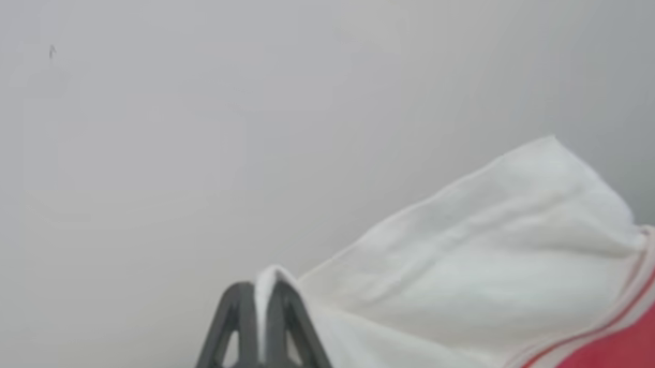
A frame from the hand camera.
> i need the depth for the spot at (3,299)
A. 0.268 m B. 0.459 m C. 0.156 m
B
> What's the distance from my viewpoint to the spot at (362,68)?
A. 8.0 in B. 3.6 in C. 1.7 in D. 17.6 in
D
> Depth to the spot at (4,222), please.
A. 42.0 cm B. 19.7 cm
A
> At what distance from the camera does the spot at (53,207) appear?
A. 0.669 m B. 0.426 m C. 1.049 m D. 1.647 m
B
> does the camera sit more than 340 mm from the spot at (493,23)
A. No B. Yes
B
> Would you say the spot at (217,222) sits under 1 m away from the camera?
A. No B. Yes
B
